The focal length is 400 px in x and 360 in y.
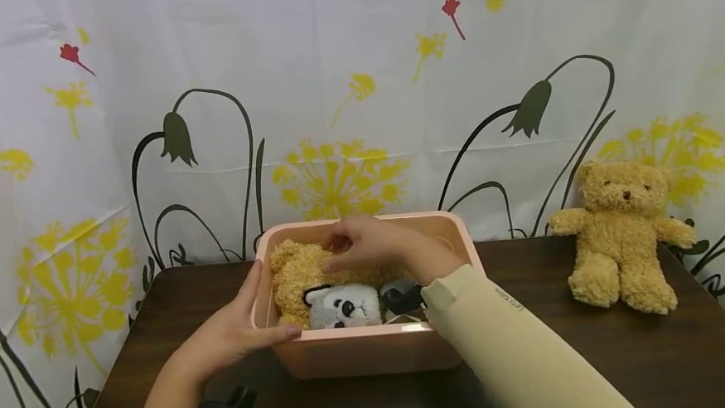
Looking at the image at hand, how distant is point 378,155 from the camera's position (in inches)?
28.34

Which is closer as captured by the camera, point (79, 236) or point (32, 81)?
point (32, 81)

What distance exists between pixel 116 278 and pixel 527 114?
0.764 metres

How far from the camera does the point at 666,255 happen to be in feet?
2.639

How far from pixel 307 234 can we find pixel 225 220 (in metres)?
0.258

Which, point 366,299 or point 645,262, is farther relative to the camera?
point 645,262

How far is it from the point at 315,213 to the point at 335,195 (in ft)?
0.196

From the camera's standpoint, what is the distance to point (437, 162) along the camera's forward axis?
2.448 ft

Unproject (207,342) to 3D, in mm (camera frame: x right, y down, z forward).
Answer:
(-177, 174, 461)

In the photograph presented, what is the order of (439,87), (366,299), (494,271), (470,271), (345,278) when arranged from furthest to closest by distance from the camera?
(494,271)
(439,87)
(345,278)
(366,299)
(470,271)

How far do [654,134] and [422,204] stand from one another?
427 millimetres

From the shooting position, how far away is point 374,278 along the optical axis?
593 mm

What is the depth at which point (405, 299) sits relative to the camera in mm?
509

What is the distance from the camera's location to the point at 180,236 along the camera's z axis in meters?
0.837

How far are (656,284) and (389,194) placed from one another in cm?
46.5

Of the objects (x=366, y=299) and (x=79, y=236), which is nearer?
(x=366, y=299)

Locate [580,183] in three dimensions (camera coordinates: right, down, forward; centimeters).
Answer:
(42.0, -4.4, 79.0)

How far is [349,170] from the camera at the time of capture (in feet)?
2.398

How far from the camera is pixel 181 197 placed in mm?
763

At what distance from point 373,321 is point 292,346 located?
12.0 cm

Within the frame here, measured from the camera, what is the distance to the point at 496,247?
865 millimetres

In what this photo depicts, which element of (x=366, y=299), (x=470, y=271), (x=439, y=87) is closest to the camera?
(x=470, y=271)

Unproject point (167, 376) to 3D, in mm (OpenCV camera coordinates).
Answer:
(-212, 208, 441)
